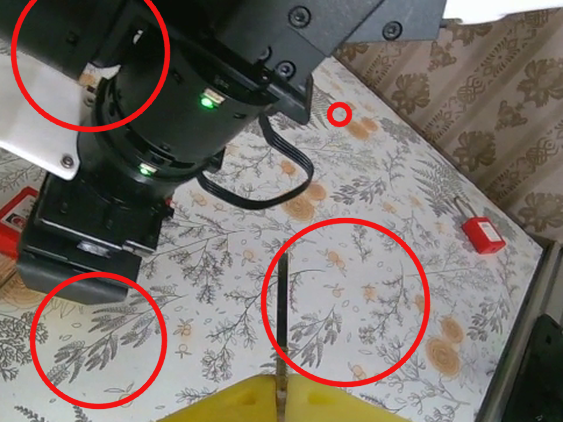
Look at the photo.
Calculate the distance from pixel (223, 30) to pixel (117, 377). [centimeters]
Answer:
22.4 centimetres
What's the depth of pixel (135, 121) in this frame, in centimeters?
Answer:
18.8 centimetres
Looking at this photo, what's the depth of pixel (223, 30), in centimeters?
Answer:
14.3 centimetres
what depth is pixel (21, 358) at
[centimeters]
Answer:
25.7 centimetres
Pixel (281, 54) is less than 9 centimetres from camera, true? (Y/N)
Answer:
N
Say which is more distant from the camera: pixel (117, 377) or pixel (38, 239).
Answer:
pixel (117, 377)
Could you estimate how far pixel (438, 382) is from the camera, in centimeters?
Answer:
40.0 centimetres
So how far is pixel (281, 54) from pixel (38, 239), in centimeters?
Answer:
15.4 centimetres
